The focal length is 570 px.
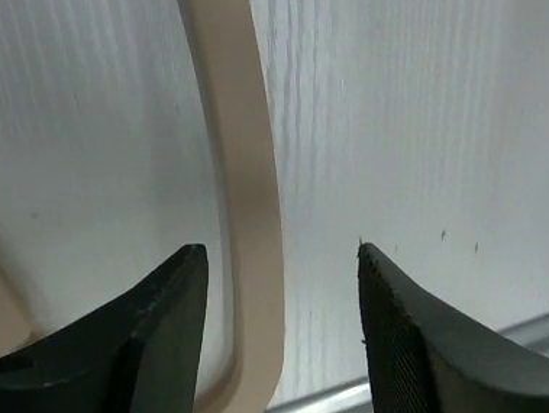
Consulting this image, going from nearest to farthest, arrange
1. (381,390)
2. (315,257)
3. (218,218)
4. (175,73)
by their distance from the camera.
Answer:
(381,390) < (175,73) < (218,218) < (315,257)

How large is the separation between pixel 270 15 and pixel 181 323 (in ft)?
0.29

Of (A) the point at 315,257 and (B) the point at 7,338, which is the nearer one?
(B) the point at 7,338

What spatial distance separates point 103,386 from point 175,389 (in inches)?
1.76

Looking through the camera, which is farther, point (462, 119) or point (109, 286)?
point (462, 119)

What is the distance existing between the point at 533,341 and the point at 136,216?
19.6cm

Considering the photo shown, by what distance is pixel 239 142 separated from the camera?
165mm

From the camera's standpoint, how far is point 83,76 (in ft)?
0.47

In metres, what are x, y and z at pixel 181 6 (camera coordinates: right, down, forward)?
(-0.024, -0.052, 0.145)

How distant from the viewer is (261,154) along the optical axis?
16.9 cm

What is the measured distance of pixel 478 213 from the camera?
216 millimetres

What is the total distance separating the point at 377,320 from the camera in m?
0.12

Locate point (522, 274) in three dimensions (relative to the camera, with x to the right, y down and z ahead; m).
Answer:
(0.105, 0.029, 0.241)

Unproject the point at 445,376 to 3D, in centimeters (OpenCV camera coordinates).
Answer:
(2.1, 2.1, 7.1)

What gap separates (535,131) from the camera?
21.0cm

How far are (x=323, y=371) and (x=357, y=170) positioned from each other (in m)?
0.08

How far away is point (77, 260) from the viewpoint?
6.48 inches

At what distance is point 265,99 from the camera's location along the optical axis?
163 millimetres

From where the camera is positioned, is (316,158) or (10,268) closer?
(10,268)

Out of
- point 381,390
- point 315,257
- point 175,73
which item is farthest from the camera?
point 315,257

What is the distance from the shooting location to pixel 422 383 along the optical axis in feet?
0.27

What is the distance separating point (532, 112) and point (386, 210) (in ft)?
0.22

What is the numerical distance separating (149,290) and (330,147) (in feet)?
0.29
